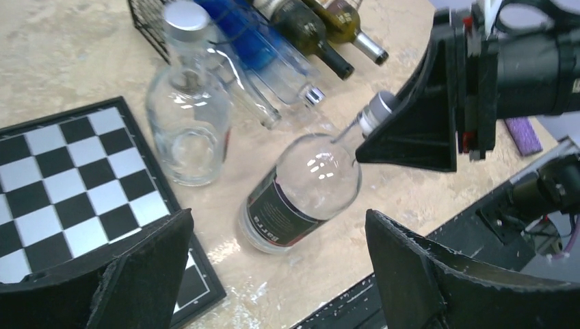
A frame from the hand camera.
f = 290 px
The estimated depth of the spot at pixel (270,153) from the camera is 46.9 cm.
The spot at pixel (270,153) and the spot at pixel (332,208) sit about 20.2 cm from each other.
How much farther the spot at pixel (497,249) is than the spot at pixel (185,98) from the camera: 20.1 cm.
A string stretched from the spot at pixel (497,249) to the spot at pixel (152,247) would measure 55.9 cm.
The spot at pixel (463,122) has a depth from the camera of 19.0 cm.
The distance between the lens and the spot at pixel (332,208) is 29.3 cm.
The distance between the lens and the spot at pixel (90,309) is 7.1 cm.
The estimated depth of the spot at pixel (152,247) from the camera is 10.2 cm.
